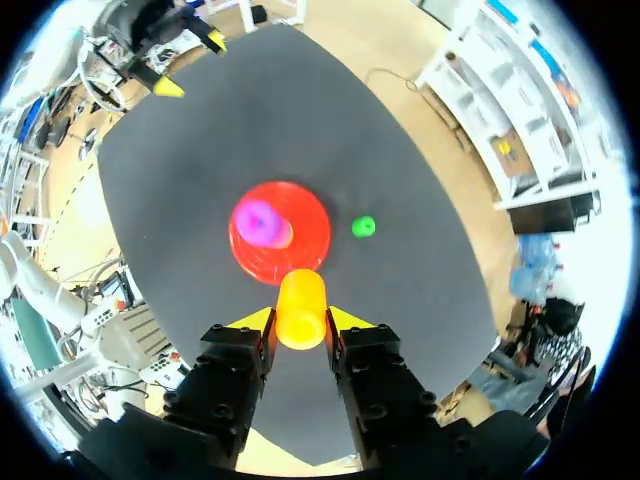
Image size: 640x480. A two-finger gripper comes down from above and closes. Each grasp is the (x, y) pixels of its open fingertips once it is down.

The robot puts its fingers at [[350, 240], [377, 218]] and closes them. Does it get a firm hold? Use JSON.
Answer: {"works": true}

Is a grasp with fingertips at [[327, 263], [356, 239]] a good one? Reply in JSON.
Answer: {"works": false, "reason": "misses"}

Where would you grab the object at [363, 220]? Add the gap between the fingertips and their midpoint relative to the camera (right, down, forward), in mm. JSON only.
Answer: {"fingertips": [[358, 213], [364, 241]], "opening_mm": 48, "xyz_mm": [91, -11, 348]}

